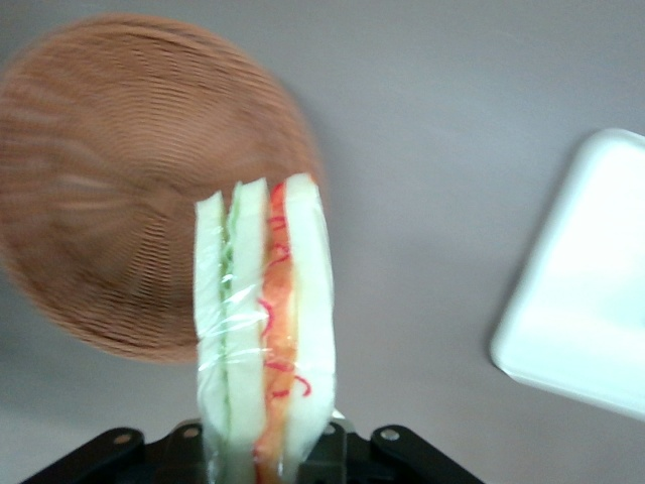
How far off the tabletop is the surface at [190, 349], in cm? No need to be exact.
Around 5 centimeters
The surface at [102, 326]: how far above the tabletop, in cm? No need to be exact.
Around 5 centimeters
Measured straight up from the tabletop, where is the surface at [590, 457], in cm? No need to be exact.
Around 0 centimeters
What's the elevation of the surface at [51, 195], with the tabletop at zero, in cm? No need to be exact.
Around 2 centimeters
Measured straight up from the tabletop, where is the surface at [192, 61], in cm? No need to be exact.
Around 3 centimeters
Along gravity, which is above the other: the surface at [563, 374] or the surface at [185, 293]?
The surface at [185, 293]
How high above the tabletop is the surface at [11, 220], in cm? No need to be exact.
Around 4 centimeters
